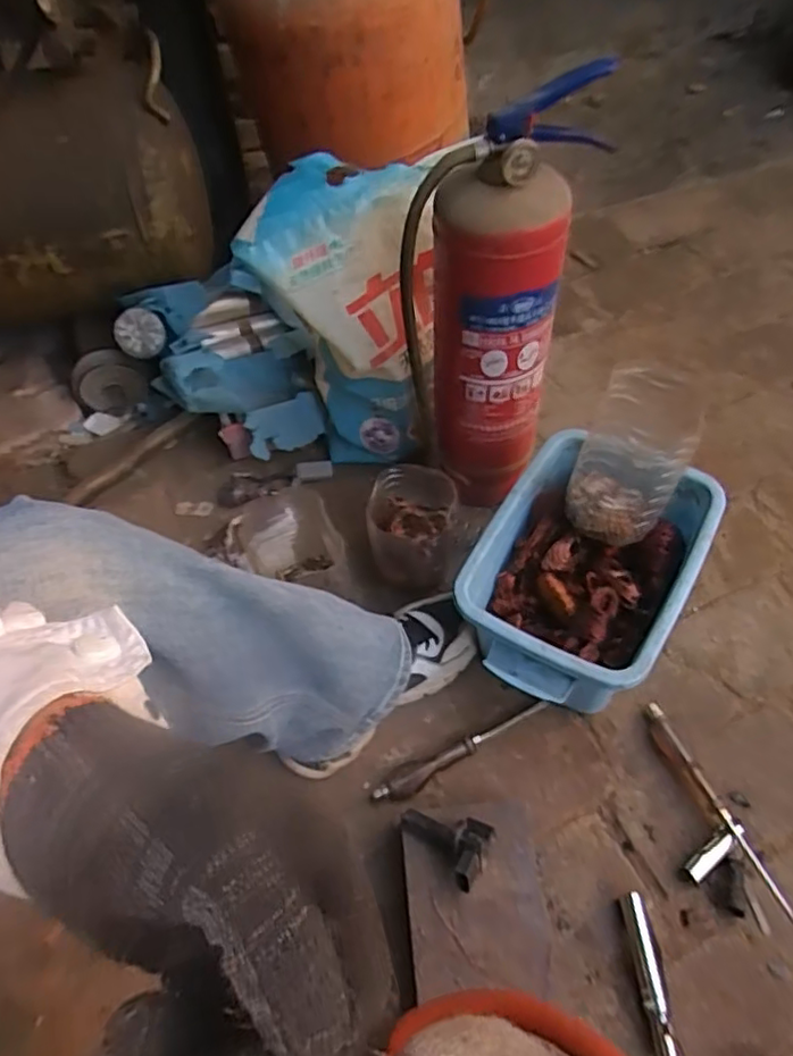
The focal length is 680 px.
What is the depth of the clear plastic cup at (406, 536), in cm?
80.0
